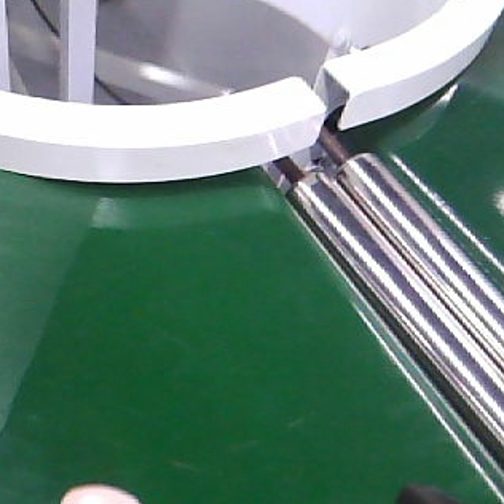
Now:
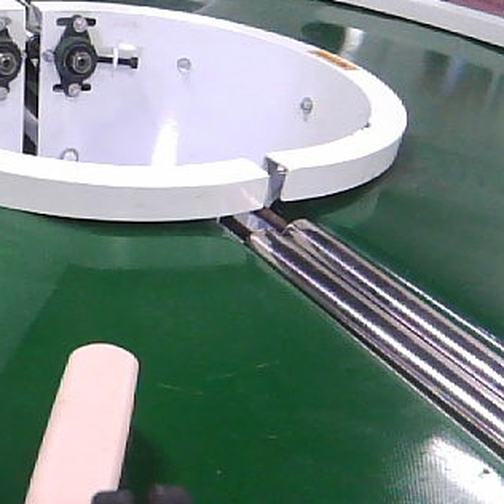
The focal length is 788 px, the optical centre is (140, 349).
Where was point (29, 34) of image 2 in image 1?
out of view
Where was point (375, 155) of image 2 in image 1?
[467, 49]
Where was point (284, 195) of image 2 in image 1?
[343, 123]
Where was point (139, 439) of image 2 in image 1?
out of view
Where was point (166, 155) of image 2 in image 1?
out of view
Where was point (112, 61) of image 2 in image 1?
out of view
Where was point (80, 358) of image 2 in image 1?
out of view
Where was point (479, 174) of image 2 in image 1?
out of view
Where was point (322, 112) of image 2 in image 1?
out of view
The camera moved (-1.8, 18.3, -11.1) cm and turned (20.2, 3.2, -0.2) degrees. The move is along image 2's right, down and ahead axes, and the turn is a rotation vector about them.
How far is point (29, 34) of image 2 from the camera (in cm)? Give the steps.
In image 1: out of view, so can't triangulate
Depth by eye ≈ 105.9 cm
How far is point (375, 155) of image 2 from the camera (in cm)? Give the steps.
In image 1: (467, 49)
Lens distortion: small
Without the rotation = (467, 49) rotated by (-20.2, -3.2, 0.2) degrees = (398, 344)
Shift in y = 344 - 155 = 189 px
Pixels from centre = 344 - 349 = -5 px
Depth = (focal length × move down - pixels from centre × move ahead) / shift = (788 × 18.3 - (-5) × (-11.1)) / 189 = (14420.4 - 55.5) / 189 = 14364.9 / 189 = 76.0 cm
